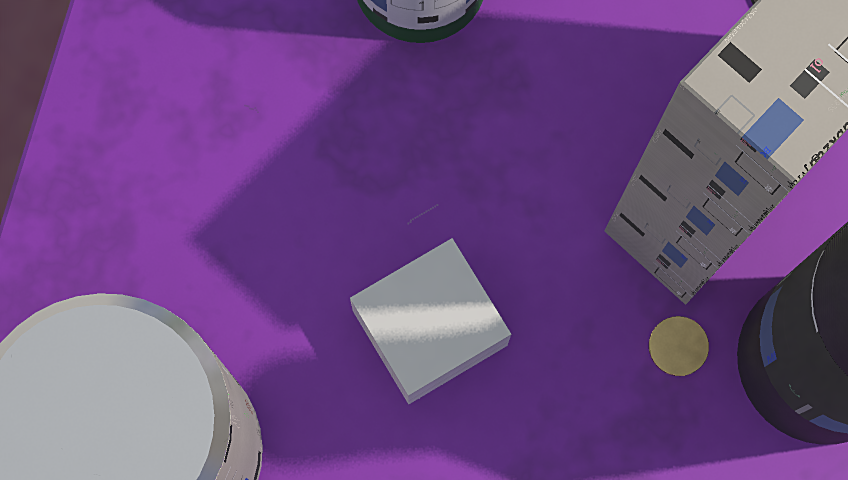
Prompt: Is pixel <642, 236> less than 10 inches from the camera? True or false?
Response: False

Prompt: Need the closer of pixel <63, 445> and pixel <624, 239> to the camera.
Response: Pixel <63, 445>

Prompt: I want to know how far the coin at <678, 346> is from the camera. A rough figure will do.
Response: 23 inches

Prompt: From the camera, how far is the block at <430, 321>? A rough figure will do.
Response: 22 inches

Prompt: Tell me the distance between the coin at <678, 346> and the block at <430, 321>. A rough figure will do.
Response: 4 inches

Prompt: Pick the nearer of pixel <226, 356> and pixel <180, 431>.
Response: Pixel <180, 431>

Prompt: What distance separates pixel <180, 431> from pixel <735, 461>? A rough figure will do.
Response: 8 inches

